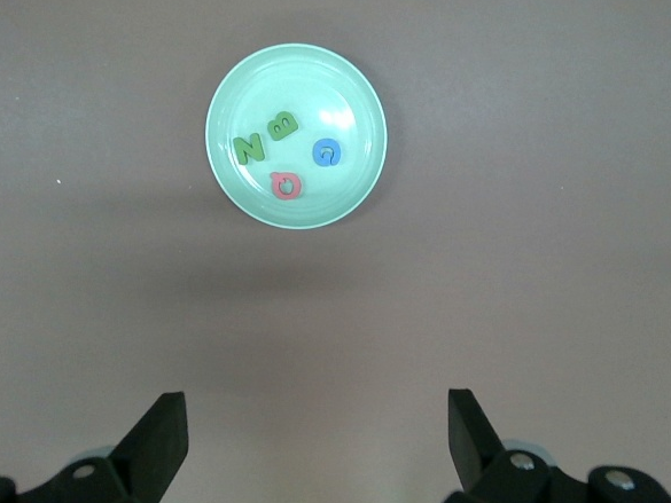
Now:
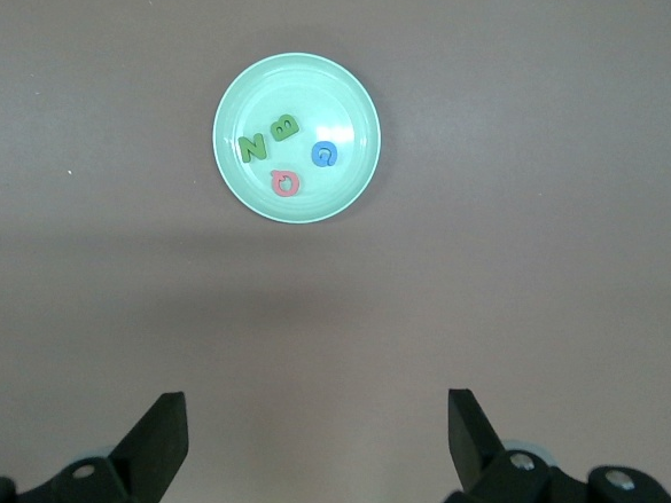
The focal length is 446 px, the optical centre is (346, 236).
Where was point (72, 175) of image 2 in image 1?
[61, 185]
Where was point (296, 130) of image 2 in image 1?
[295, 127]
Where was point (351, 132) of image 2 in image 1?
[354, 127]
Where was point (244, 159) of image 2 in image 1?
[241, 162]
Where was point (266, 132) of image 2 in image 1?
[263, 131]
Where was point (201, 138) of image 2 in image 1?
[194, 140]
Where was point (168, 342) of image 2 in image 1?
[173, 352]
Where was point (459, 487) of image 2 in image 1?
on the gripper
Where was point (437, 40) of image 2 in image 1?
[446, 22]
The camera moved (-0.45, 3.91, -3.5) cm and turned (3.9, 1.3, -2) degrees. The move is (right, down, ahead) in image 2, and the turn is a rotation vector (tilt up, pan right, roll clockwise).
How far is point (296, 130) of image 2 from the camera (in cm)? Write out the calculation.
Same point in image 1: (295, 127)
Lens distortion: small
Corrected for the turn = (295, 127) rotated by (-3.9, -1.3, 2) degrees = (289, 157)
Disparity in y = 157 - 130 = 27 px
Pixels from centre = 157 - 236 = -79 px
Depth = (focal length * move down - pixels from centre * move ahead) / disparity = (446 * 3.91 - (-79) * (-3.5)) / 27 = (1743.86 - 276.5) / 27 = 1467.36 / 27 = 54.3 cm
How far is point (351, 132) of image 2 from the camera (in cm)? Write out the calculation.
Same point in image 1: (354, 127)
Lens distortion: small
Corrected for the turn = (354, 127) rotated by (-3.9, -1.3, 2) degrees = (347, 159)
Disparity in y = 159 - 132 = 27 px
Pixels from centre = 159 - 236 = -77 px
Depth = (focal length * move down - pixels from centre * move ahead) / disparity = (446 * 3.91 - (-77) * (-3.5)) / 27 = (1743.86 - 269.5) / 27 = 1474.36 / 27 = 54.6 cm
